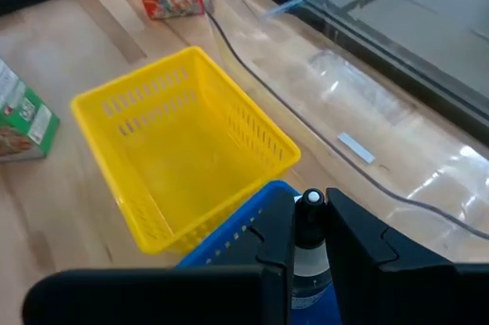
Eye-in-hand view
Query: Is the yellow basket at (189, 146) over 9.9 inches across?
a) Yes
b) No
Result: b
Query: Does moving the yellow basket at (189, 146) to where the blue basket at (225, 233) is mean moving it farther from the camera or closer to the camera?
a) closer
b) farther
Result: a
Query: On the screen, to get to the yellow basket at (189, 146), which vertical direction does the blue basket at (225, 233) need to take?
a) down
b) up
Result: b
